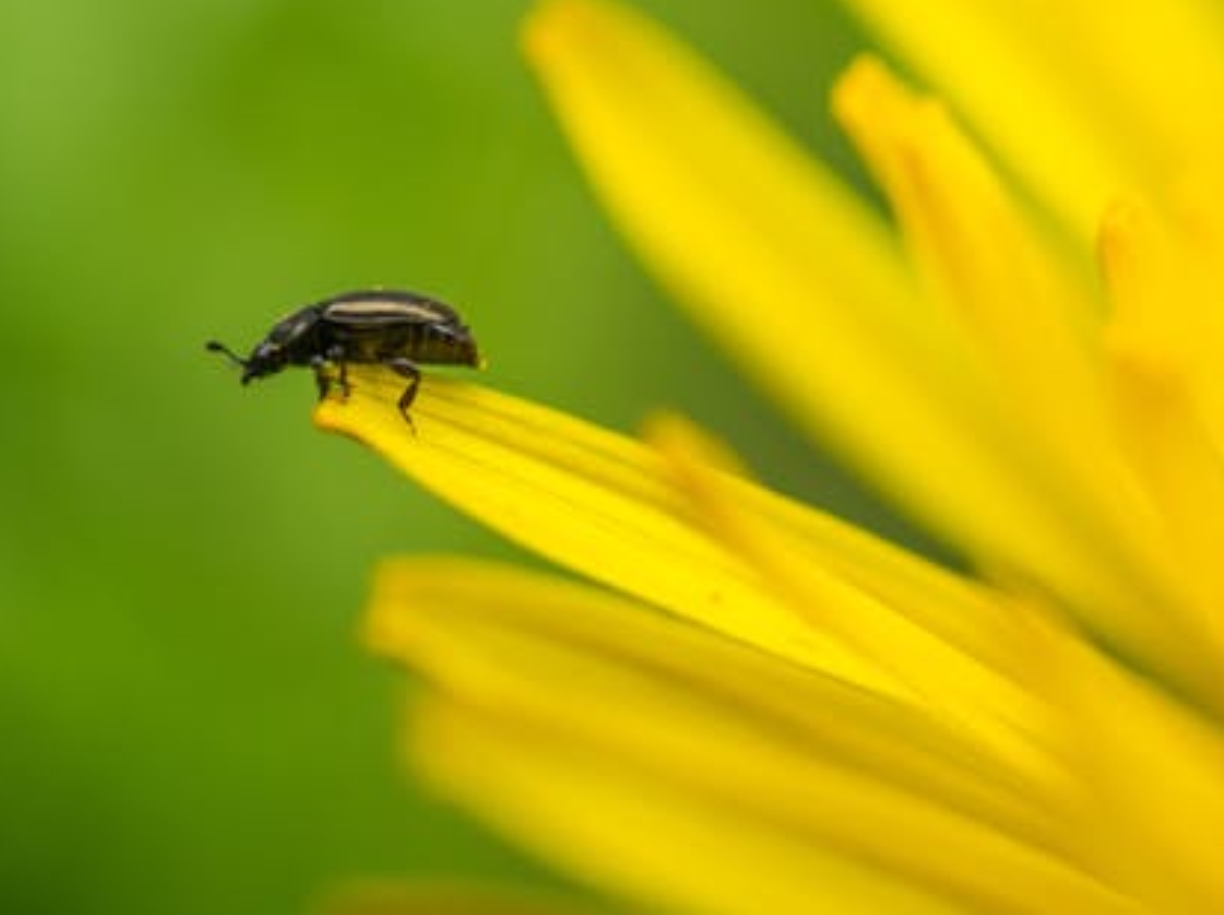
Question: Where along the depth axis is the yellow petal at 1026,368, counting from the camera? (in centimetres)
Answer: 8.6 cm

